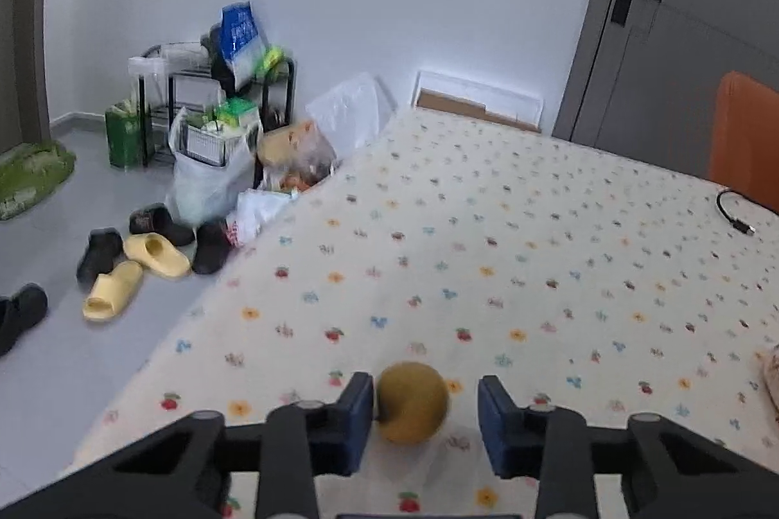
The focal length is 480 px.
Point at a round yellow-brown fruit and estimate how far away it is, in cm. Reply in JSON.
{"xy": [412, 403], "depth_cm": 14.2}
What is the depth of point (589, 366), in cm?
21.5
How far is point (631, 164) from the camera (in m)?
0.50
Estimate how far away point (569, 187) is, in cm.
39.4
